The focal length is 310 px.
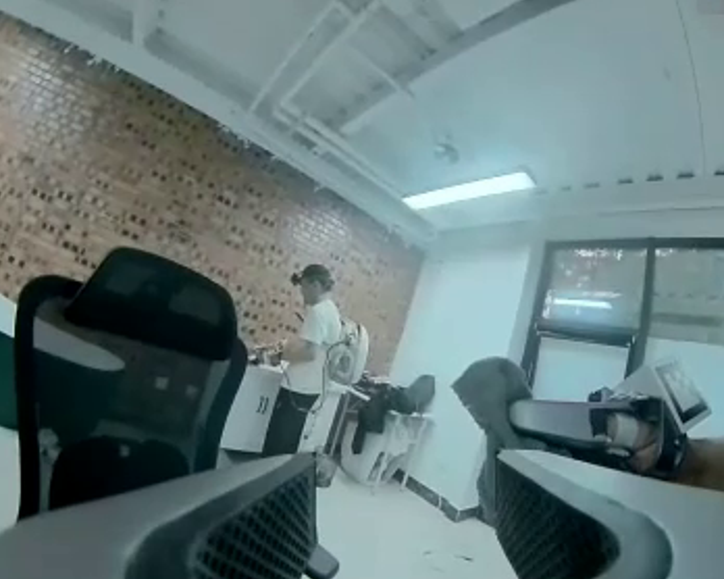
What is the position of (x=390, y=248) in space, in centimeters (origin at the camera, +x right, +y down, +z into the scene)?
(30.5, -45.2, 346.2)

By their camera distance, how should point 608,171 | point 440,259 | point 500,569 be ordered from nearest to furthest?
point 500,569 < point 608,171 < point 440,259

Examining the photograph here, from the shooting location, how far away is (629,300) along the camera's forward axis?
6.583ft

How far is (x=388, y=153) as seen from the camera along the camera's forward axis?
2721 millimetres

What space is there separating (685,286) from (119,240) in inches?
169.49

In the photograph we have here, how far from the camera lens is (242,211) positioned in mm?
2581

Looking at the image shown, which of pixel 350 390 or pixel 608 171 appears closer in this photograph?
pixel 608 171

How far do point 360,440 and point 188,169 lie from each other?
2.647 m

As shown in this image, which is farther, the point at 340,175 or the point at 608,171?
the point at 340,175

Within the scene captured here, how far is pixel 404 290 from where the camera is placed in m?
3.587

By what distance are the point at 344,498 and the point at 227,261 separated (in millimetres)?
2108

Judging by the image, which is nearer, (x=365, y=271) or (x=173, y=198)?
(x=173, y=198)

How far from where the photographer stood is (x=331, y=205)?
305.1 centimetres

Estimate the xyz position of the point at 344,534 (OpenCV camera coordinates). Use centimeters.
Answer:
(-15.9, 156.6, 171.1)

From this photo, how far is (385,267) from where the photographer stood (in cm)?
343.7

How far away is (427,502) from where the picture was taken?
2.402 m

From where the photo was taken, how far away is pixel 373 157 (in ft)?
8.815

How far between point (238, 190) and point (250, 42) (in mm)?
1150

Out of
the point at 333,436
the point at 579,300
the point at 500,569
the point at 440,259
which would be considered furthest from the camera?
the point at 440,259

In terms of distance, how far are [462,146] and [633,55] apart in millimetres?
1418

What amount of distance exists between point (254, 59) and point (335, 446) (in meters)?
3.403

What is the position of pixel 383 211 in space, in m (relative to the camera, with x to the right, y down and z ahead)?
(0.217, -0.817, 3.239)

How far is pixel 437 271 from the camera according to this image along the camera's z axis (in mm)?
3450
